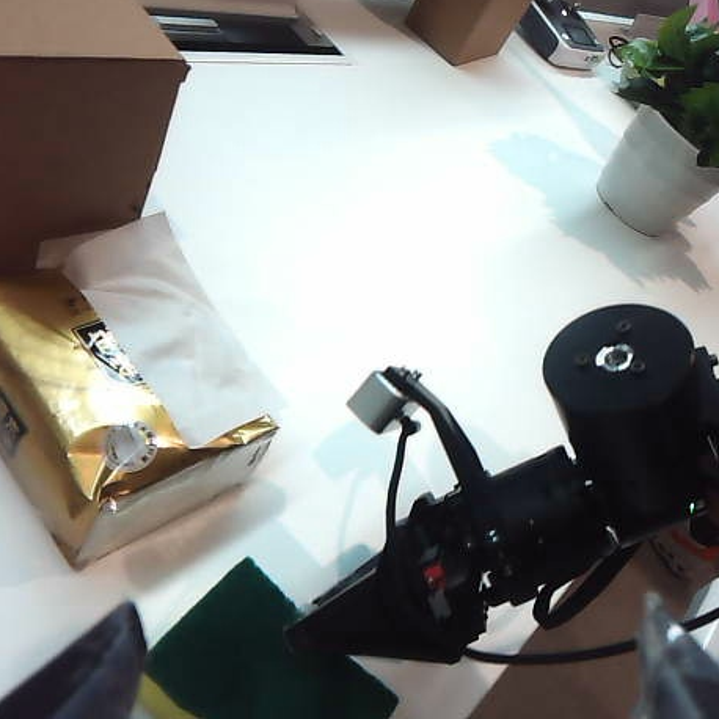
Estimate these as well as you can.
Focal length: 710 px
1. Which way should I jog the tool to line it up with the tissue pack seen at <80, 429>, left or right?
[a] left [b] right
[a] left
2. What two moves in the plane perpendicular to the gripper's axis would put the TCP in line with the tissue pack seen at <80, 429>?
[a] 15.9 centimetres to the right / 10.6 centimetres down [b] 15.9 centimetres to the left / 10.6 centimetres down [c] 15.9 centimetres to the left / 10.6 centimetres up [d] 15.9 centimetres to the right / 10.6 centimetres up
[b] 15.9 centimetres to the left / 10.6 centimetres down
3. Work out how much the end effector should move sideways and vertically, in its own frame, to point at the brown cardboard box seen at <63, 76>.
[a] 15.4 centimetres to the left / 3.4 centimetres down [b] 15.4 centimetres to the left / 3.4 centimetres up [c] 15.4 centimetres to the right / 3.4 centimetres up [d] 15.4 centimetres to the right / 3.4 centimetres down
[b] 15.4 centimetres to the left / 3.4 centimetres up
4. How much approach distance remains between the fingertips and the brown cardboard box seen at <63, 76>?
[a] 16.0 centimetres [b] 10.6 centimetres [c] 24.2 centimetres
[c] 24.2 centimetres
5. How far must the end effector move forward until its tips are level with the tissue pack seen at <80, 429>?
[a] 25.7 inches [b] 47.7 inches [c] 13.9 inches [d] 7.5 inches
[d] 7.5 inches
